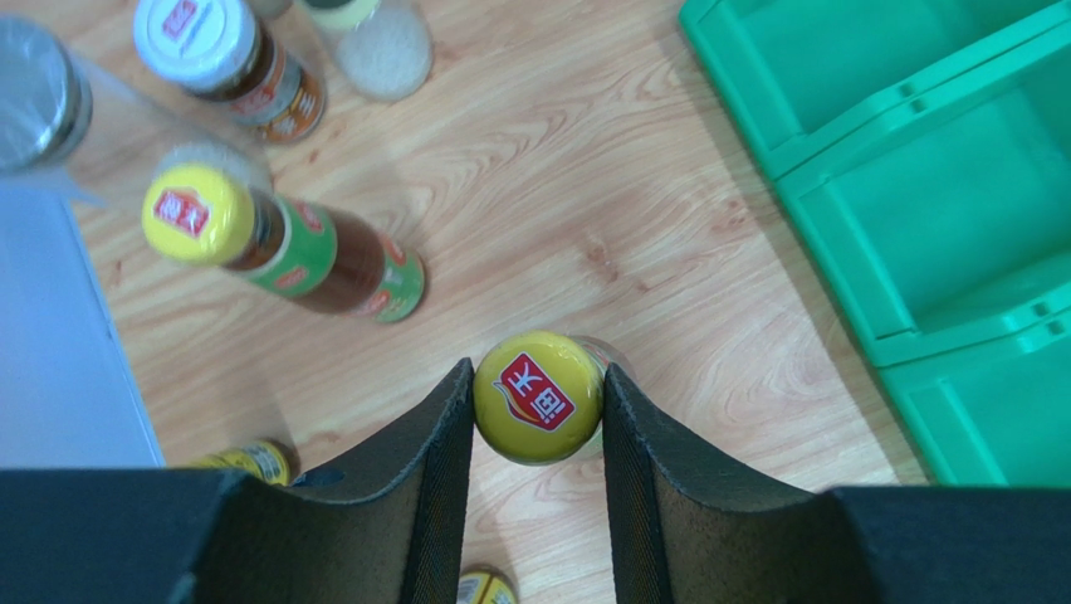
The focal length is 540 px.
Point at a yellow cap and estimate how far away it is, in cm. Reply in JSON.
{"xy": [199, 214], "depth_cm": 17.1}
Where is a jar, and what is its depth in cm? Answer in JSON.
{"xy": [210, 49], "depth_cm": 28.3}
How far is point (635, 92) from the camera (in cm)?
35.7
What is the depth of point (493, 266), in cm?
35.5
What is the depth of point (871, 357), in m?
0.303
